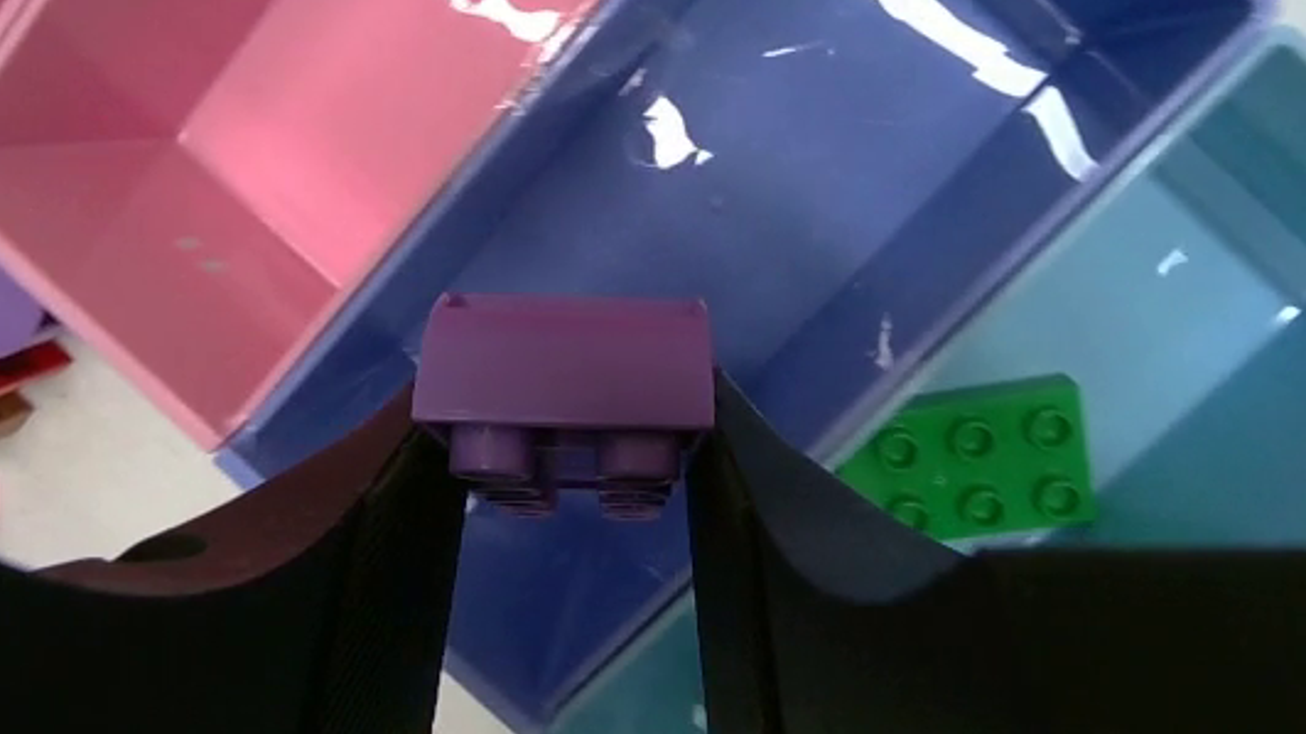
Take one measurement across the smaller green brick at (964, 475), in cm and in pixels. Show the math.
Real span ≈ 3.3 cm
Edges: (952, 390), (973, 536)
Span in the image = √((973 - 952)² + (536 - 390)²) = 148 px
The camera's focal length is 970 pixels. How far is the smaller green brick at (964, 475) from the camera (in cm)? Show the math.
Distance = focal length · real span / span in the image = 970 · 3.3 / 148 = 21.6 cm
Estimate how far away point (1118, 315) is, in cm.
21.2
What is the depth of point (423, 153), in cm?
22.6
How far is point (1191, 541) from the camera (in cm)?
18.3
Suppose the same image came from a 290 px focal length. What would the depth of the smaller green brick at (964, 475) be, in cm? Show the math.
Distance = focal length · real span / span in the image = 290 · 3.3 / 148 = 6.5 cm
